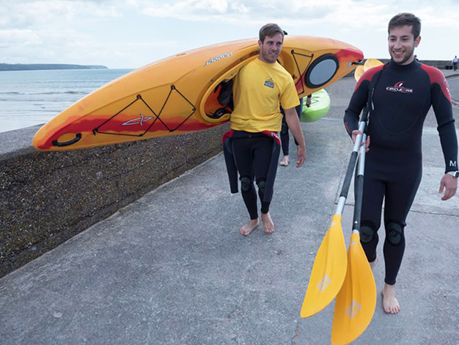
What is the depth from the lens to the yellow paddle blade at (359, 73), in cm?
513.5
